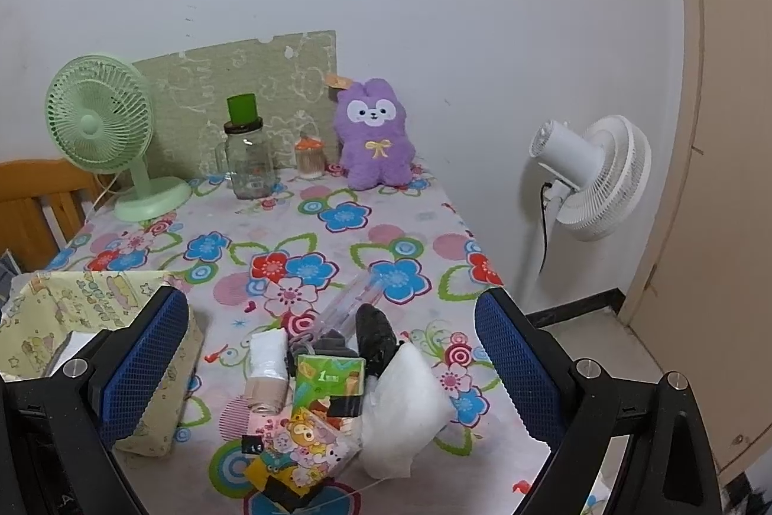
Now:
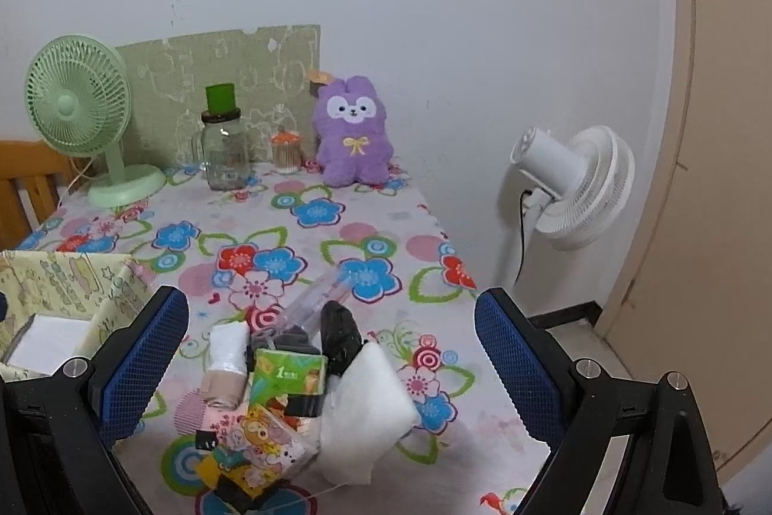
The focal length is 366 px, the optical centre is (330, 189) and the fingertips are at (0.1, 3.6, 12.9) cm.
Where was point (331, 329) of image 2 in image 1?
[367, 331]
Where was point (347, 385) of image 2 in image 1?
[385, 385]
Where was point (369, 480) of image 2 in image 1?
[409, 473]
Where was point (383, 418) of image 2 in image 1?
[420, 414]
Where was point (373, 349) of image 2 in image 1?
[409, 349]
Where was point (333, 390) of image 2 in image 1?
[371, 390]
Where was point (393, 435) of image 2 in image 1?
[430, 430]
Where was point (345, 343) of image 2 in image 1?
[381, 345]
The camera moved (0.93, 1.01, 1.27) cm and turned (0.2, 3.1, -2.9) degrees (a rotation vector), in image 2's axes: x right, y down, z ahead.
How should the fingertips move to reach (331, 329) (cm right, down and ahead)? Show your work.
Match in image 1: (367, 331)
Lens distortion: small
With the camera's turn undone = (367, 331) rotated by (-0.2, -3.1, 2.9) degrees = (340, 333)
Disparity in x = 340 - 331 = 9 px, too small to triangulate
Depth ≈ 30.2 cm
Right of the camera ≈ 0.1 cm
Down from the camera ≈ 12.2 cm
Offset = (right, down, depth) - fingertips = (0.1, 12.2, 30.2) - (0.1, 3.6, 12.9) = (0.0, 8.6, 17.3) cm
Would the fingertips close on that exact spot? no
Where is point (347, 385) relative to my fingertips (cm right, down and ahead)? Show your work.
Match in image 1: (385, 385)
Lens distortion: too large to triangulate
Depth ≈ 23.3 cm
Right of the camera ≈ 1.2 cm
Down from the camera ≈ 14.0 cm
Offset = (right, down, depth) - fingertips = (1.2, 14.0, 23.3) - (0.1, 3.6, 12.9) = (1.1, 10.4, 10.4) cm
Would the fingertips close on that exact spot? no
